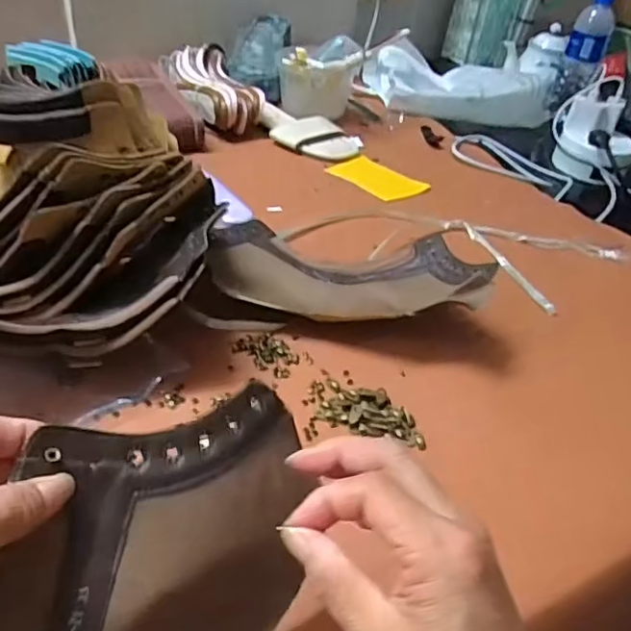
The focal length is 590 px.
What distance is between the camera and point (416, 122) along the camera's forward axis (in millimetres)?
937

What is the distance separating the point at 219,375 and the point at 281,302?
91 millimetres

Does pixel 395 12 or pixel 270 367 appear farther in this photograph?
pixel 395 12

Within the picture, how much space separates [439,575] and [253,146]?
739 mm

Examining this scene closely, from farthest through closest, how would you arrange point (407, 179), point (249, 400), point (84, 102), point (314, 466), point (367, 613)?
1. point (407, 179)
2. point (84, 102)
3. point (249, 400)
4. point (314, 466)
5. point (367, 613)

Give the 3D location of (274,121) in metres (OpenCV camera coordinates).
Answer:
(-0.061, -0.290, 0.877)

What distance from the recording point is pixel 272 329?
0.537m

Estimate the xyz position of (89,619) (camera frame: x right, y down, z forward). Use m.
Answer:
(-0.092, 0.124, 0.239)

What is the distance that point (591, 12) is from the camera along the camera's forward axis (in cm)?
99.2

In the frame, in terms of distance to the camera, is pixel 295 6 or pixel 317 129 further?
pixel 295 6

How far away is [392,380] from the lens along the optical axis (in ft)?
1.671

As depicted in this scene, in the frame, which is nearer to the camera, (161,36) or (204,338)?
(204,338)

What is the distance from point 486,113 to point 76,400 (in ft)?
2.736

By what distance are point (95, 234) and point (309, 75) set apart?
1.914ft

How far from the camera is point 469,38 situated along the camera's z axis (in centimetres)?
123.8

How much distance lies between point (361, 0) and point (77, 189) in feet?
2.977

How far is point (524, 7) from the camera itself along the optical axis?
1.192 metres

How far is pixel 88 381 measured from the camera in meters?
0.471

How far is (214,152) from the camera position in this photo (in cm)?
82.5

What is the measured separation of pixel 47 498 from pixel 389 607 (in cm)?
13.8

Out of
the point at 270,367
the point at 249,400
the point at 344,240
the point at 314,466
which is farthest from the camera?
the point at 344,240

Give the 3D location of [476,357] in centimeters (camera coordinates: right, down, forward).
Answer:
(14.7, 3.8, 53.4)

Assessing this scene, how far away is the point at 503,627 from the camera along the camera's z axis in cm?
21.1
